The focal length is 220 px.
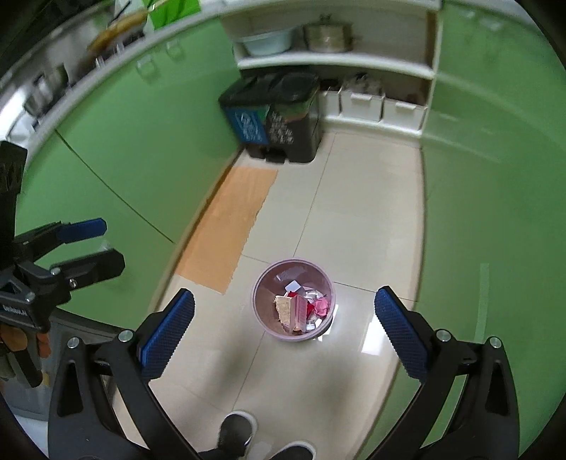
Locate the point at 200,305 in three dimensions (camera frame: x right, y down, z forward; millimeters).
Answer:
(-320, 299, 766)

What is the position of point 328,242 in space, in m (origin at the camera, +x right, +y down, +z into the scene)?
(0.167, 0.048, 0.784)

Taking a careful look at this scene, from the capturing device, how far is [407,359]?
2.71 inches

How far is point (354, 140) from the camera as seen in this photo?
1.00m

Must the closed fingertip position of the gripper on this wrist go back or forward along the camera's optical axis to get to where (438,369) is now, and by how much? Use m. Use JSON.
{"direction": "back", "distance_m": 0.083}

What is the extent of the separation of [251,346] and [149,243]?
520 millimetres

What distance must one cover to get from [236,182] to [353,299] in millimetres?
751

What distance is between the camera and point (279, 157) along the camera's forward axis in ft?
3.35

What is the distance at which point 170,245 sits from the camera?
80.8cm

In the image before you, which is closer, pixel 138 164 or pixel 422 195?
pixel 138 164

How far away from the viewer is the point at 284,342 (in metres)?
0.64

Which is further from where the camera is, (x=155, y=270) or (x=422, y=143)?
(x=422, y=143)

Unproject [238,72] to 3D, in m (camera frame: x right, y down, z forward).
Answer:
(-0.223, -0.781, 0.867)

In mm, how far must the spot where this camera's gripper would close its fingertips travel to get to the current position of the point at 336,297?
613

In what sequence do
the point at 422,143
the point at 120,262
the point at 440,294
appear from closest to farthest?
the point at 120,262, the point at 440,294, the point at 422,143

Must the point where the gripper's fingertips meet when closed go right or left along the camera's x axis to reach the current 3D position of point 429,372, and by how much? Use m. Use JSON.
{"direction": "right", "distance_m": 0.047}

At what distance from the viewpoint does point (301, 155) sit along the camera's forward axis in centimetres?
96.0

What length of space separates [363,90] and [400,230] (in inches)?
28.50

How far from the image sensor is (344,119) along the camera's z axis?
38.62 inches

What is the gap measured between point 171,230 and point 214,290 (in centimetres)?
29.7

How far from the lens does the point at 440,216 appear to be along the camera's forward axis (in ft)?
1.73

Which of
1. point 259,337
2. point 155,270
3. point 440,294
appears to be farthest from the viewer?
point 155,270

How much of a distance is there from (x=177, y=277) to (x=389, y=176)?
3.392ft

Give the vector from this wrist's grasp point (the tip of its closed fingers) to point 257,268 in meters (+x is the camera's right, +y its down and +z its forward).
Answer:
(-0.095, 0.111, 0.665)

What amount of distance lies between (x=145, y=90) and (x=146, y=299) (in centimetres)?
76.8

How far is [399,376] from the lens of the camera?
1.509ft

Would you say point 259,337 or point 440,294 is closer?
point 440,294
